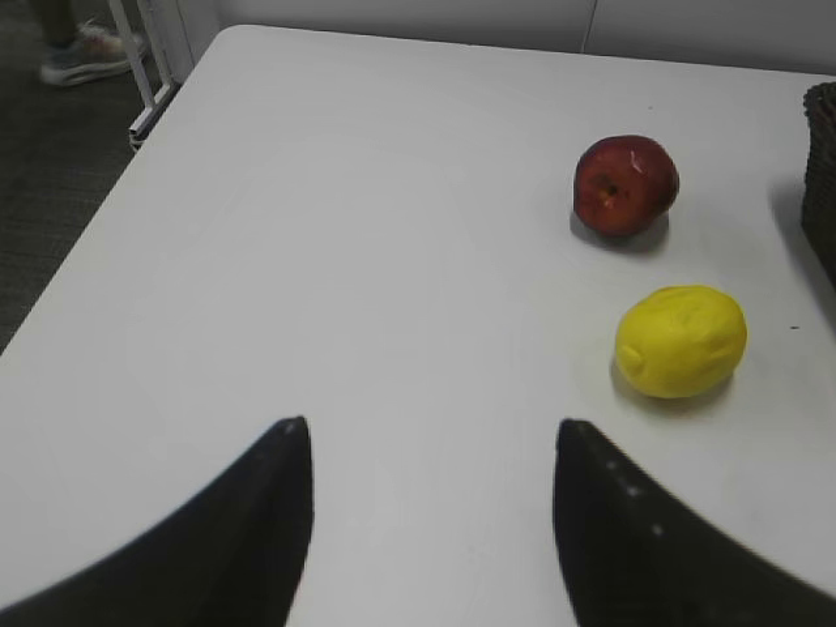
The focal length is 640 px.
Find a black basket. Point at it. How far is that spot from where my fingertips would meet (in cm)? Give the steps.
Where the fingertips would meet: at (432, 481), depth ~ 12.0 cm
Black basket: at (819, 101), depth ~ 42.4 cm
Ahead = object depth - fingertip depth = 42.4 - 12.0 = 30.4 cm
Right of the fingertips ~ 26.0 cm
Down from the fingertips ~ -16.0 cm
Straight-line distance = sqrt(ahead**2 + right**2 + down**2) = sqrt(30.4**2 + 26.0**2 + (-16.0)**2) = 43.1 cm
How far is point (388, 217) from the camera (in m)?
0.467
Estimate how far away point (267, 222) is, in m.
0.465
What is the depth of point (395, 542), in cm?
32.3
